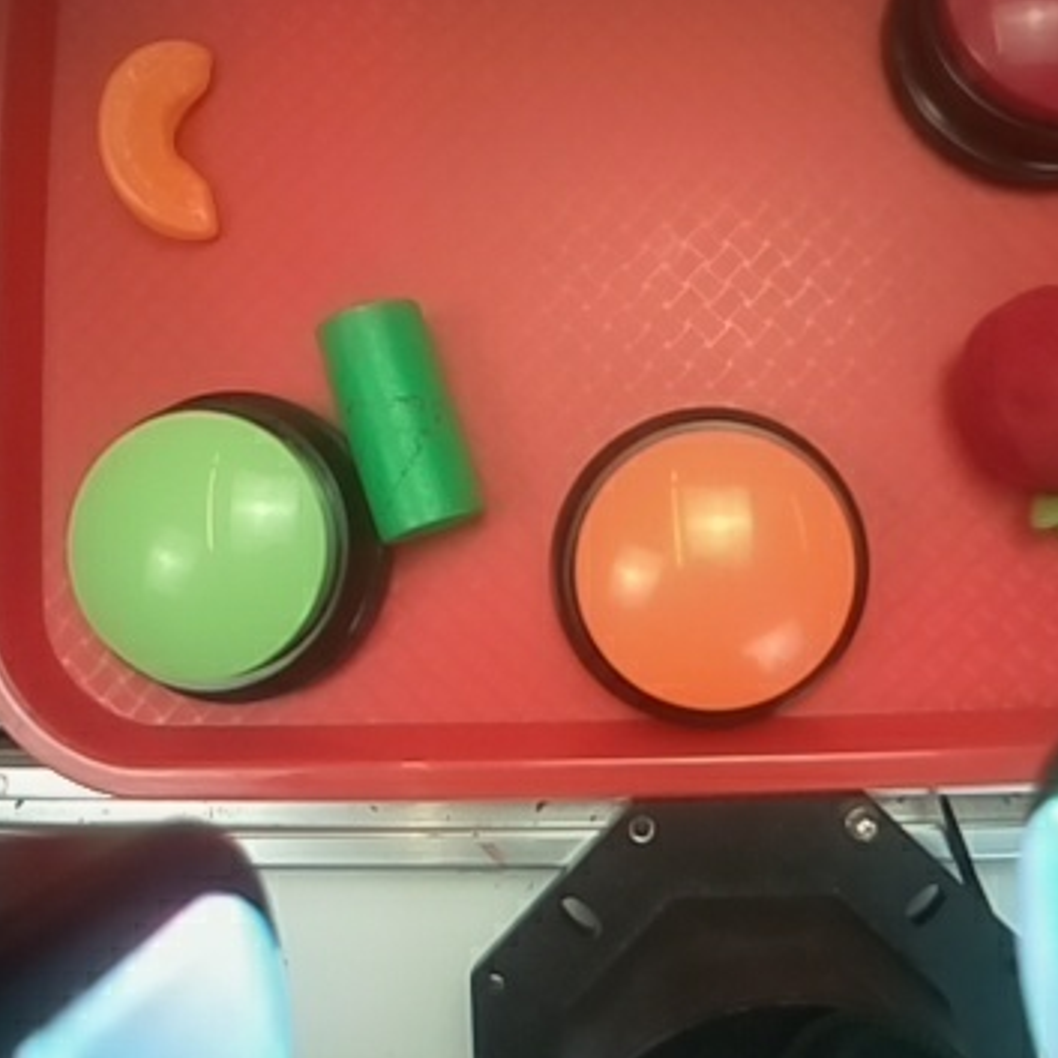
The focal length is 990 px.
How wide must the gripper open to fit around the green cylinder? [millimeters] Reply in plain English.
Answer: The green cylinder: about 30 millimeters.
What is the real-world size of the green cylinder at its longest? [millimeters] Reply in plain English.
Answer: 65 millimeters or so.
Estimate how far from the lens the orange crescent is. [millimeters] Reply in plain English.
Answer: 288 millimeters.
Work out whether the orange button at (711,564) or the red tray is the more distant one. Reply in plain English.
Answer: Farther: the red tray
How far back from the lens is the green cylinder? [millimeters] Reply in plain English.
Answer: Somewhere near 271 millimeters.
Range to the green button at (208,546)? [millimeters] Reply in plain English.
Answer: I'd say 247 millimeters.
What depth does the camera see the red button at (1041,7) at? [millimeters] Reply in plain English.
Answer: 265 millimeters.
